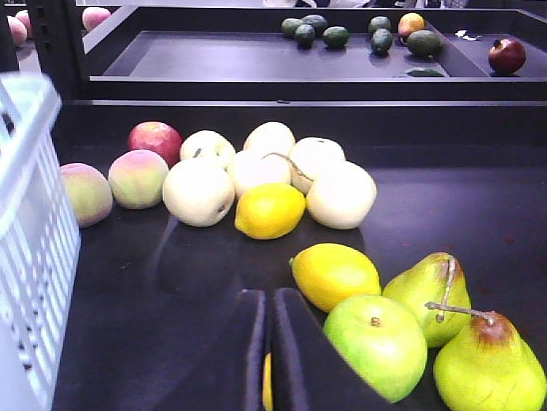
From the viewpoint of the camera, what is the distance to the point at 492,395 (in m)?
0.35

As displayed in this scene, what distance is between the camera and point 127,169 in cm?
61.4

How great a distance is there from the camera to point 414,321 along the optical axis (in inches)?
15.15

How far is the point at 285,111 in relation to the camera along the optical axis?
2.603 feet

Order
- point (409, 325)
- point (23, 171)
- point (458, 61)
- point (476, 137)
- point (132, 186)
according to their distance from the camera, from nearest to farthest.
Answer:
point (23, 171)
point (409, 325)
point (132, 186)
point (476, 137)
point (458, 61)

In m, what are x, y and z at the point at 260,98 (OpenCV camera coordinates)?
(-0.025, -0.192, 0.889)

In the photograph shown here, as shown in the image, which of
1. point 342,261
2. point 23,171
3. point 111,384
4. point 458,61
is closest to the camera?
point 23,171

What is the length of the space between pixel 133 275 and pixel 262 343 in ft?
1.52

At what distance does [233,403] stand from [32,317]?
265mm

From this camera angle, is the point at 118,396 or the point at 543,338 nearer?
the point at 118,396

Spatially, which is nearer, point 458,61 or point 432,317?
point 432,317

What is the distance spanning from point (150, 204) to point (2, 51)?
1.382 ft

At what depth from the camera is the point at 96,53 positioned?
3.619ft

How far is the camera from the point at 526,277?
540 millimetres

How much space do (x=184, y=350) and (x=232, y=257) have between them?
0.14 m

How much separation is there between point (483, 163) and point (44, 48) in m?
0.70

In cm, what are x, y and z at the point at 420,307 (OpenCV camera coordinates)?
(12.2, 8.5, 41.3)

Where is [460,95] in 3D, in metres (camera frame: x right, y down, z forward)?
(0.338, -0.199, 0.903)

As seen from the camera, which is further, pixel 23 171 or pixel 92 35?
pixel 92 35

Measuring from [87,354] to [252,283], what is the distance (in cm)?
17.2

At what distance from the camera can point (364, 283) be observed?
45.0 cm

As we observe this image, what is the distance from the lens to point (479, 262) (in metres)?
0.56

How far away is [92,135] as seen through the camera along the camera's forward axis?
802mm
